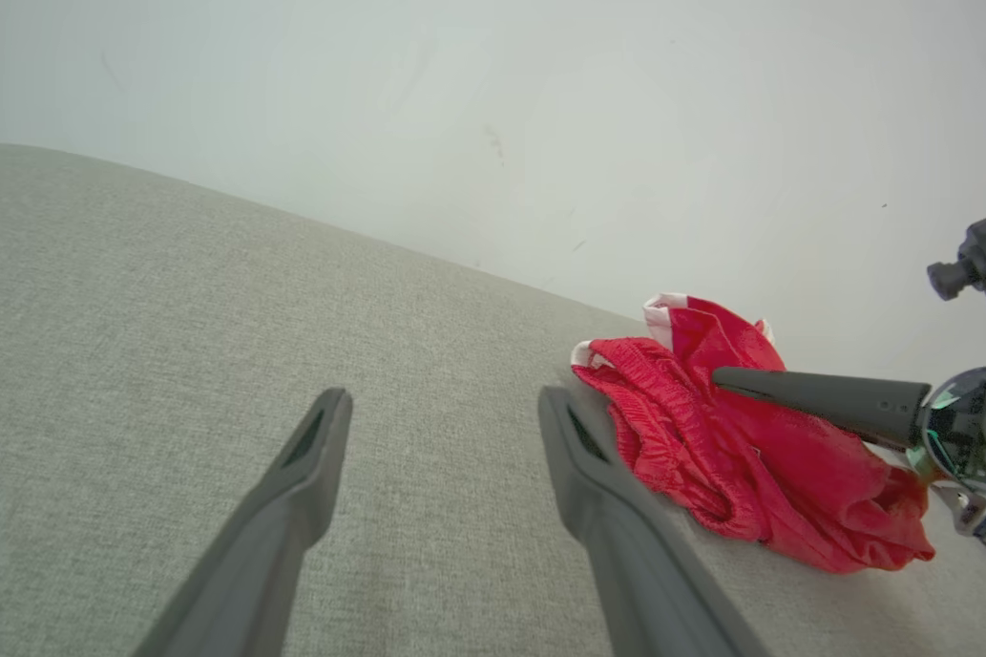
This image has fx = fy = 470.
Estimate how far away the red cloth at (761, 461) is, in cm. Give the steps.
True size ≈ 15.6 cm
Opposite edges: (638, 338), (866, 566)
Size in pixels = √((866 − 638)² + (566 − 338)²) = 322 px
Distance = focal length × true size / size in pixels = 470 × 15.6 / 322 = 22.8 cm
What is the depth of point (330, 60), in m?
0.49
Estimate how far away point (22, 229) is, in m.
0.25
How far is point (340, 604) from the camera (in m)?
0.15
